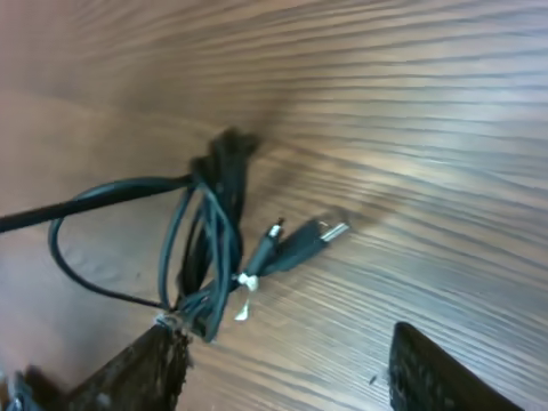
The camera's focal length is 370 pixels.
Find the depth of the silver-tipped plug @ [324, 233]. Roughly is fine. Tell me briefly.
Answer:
10 inches.
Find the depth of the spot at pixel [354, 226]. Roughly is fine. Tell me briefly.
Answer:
9 inches.
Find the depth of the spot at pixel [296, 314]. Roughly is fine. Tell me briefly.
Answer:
11 inches.
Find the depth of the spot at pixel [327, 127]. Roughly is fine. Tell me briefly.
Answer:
9 inches.
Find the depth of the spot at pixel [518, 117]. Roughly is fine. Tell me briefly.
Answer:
7 inches.
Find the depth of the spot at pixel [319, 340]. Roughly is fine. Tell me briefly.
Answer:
10 inches.
